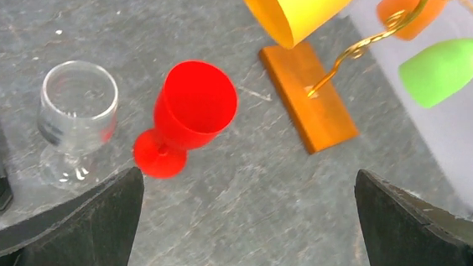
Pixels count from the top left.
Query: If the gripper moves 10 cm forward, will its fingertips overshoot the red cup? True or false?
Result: false
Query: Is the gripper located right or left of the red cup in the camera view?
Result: right
